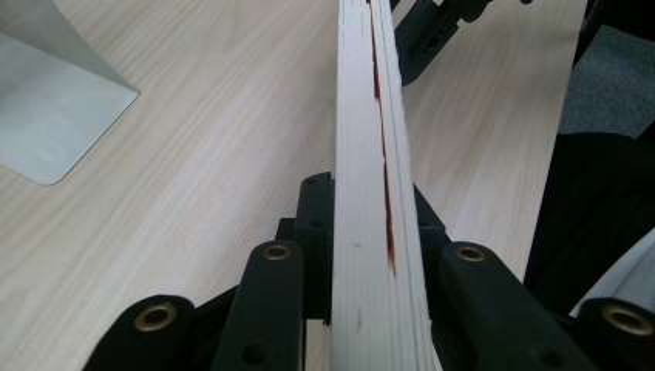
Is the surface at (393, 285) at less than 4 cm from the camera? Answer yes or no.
no
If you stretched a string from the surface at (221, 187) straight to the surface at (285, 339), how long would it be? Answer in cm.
Between the surface at (221, 187) and the surface at (285, 339), the distance is 17 cm.
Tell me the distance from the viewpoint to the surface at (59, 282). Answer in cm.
Measured from the camera, the surface at (59, 282) is 18 cm away.
